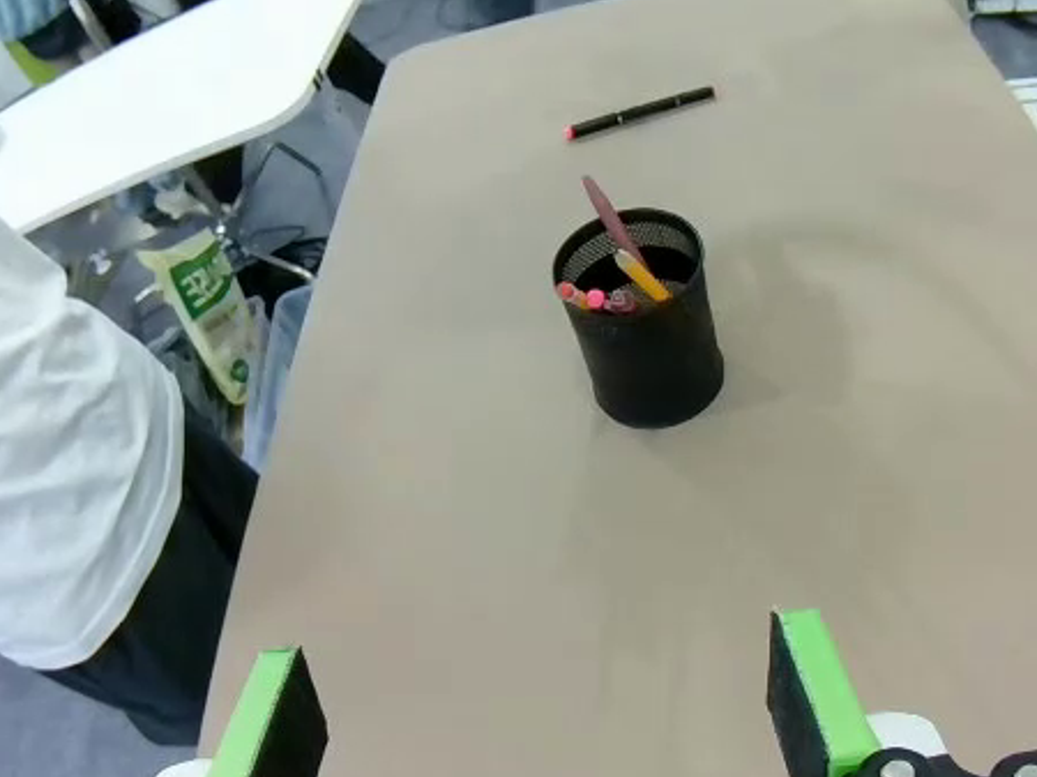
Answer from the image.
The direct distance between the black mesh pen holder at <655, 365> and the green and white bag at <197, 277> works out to 161 cm.
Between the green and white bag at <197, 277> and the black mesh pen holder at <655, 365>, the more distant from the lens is the green and white bag.
